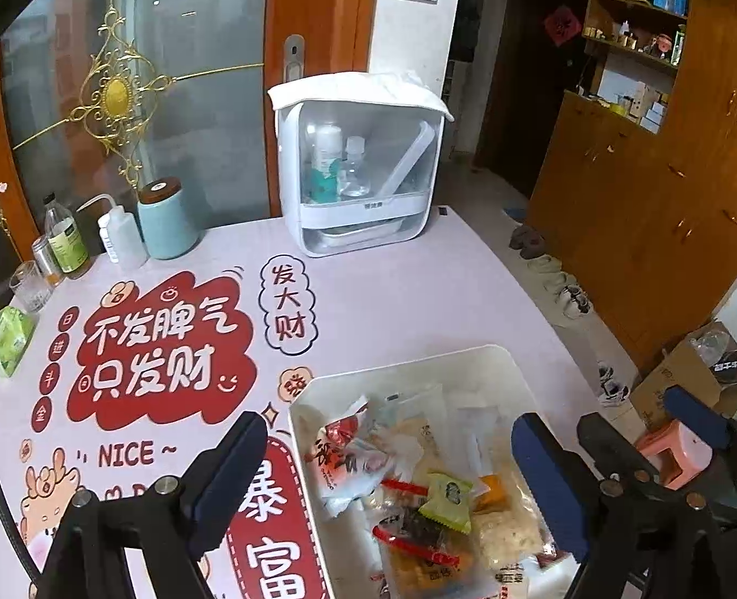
1. Which of the two, the point at x=231, y=168 or the red-and-white packet at pixel x=347, y=459, is further from the camera?
the point at x=231, y=168
2. Which of the two, the white tray at pixel x=351, y=395 or the pink printed table mat at pixel x=169, y=349, is further from the camera?
the pink printed table mat
3. Which of the two, the teal canister at pixel x=166, y=220 or the point at x=629, y=257, is further from the camera?
the point at x=629, y=257
4. Which of the two, the point at x=403, y=454 or the point at x=248, y=326, is further from the camera?
the point at x=248, y=326
5. Which of the two, the point at x=355, y=545 or the point at x=274, y=350, is further from the camera?
the point at x=274, y=350
